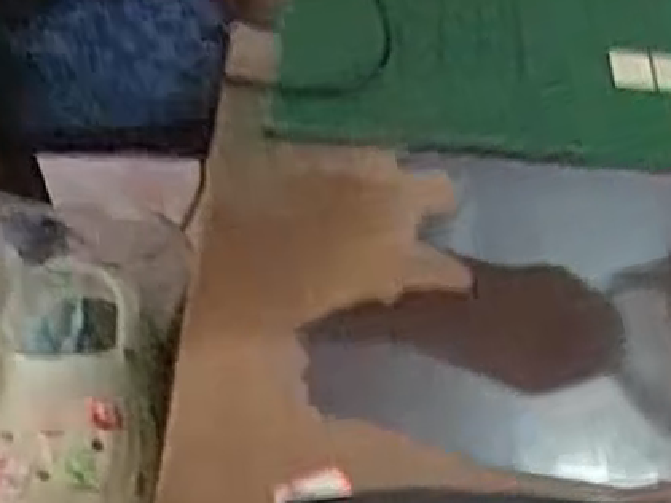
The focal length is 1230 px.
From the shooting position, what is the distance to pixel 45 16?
1052 mm

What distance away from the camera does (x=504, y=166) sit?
2.609ft

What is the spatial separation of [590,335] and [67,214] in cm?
43.5

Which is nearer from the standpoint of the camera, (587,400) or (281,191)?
(587,400)

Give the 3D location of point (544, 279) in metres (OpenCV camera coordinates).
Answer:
(0.120, 0.016, 0.701)

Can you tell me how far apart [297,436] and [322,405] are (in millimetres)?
22

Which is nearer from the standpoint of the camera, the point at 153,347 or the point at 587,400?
the point at 587,400

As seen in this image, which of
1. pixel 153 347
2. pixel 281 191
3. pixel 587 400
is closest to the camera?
pixel 587 400

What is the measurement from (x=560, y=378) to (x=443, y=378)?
0.209 ft

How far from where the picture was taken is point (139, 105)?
111.0 centimetres

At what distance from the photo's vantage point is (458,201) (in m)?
0.78

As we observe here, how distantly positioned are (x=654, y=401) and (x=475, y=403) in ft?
0.32

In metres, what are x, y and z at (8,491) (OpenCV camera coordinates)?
(-0.203, 0.149, 0.786)

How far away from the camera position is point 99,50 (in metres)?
1.07

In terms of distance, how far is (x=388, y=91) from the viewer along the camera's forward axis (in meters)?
0.83

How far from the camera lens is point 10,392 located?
807 mm

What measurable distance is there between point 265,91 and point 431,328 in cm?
25.1

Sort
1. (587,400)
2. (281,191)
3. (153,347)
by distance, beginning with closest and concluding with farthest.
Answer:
(587,400)
(281,191)
(153,347)

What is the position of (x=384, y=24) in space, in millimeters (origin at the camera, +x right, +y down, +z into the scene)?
(32, -146, 791)

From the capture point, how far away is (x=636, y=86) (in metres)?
0.87

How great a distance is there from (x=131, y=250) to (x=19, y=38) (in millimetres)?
257

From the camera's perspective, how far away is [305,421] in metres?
0.64
